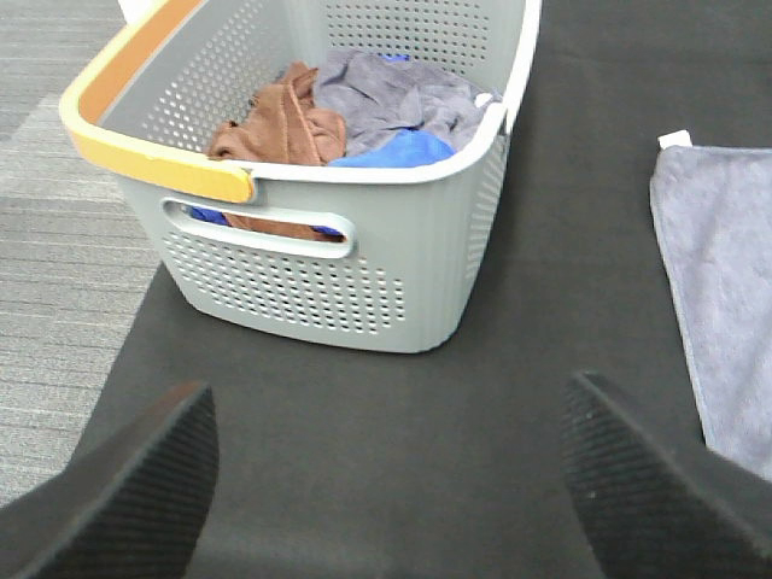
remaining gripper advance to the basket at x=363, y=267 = 23 cm.
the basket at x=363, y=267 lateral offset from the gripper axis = 1 cm left.
